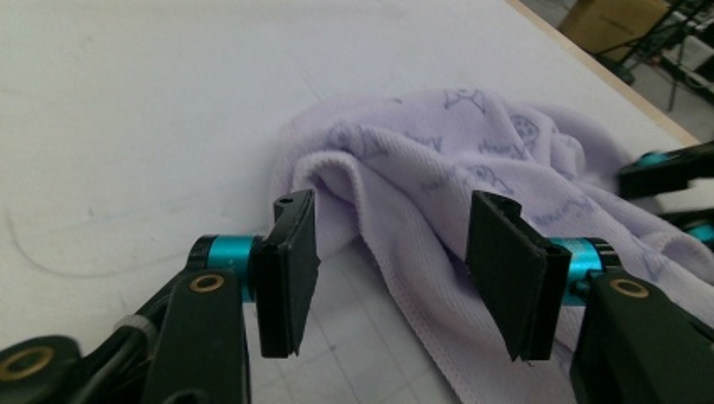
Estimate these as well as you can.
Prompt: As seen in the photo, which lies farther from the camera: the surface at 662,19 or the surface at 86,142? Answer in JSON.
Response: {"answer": "surface at 662,19"}

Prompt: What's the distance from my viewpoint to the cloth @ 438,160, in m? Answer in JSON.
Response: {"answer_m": 0.138}

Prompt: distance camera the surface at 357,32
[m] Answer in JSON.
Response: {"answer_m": 0.280}

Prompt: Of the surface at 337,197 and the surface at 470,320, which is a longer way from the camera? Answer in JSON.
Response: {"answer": "surface at 337,197"}

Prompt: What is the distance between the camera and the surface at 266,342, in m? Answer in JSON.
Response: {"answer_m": 0.076}

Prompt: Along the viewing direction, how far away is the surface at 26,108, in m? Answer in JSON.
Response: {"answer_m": 0.155}

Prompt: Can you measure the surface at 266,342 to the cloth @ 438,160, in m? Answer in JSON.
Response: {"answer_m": 0.091}

